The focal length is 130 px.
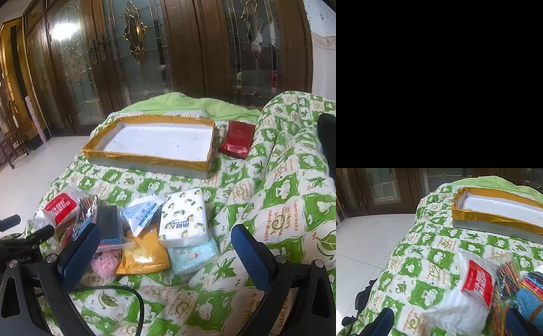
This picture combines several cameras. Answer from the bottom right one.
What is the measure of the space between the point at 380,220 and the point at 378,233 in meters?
0.318

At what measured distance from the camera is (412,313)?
0.153m

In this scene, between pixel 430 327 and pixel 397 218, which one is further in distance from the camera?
pixel 397 218

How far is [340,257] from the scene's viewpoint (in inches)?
43.52

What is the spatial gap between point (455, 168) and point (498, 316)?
1192 millimetres

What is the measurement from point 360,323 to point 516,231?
1.159ft

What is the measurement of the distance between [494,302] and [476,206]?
284 millimetres

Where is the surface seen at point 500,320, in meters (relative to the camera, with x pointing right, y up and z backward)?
(0.068, -0.076, -0.123)

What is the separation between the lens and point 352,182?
1.453m

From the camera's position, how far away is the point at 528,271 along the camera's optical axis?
18.2cm

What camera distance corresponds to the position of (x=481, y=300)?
4.80 inches

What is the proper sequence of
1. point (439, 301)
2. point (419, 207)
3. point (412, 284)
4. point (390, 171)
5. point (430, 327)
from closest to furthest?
point (430, 327)
point (439, 301)
point (412, 284)
point (419, 207)
point (390, 171)

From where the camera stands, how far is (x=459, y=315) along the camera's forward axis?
0.374 feet

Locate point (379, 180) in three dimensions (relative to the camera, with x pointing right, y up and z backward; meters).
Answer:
(-0.743, 0.892, -1.328)

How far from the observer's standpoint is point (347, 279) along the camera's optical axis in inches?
33.45

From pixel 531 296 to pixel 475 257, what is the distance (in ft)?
0.308

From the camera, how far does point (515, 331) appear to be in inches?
2.91

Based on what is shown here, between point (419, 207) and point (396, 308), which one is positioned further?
point (419, 207)

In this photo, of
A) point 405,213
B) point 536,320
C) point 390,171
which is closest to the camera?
point 536,320

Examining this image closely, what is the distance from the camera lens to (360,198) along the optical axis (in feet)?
5.300

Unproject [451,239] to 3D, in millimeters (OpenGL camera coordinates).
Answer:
(23, 25, -254)

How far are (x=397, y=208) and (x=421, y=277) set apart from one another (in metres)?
1.524

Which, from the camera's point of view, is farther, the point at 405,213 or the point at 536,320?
the point at 405,213
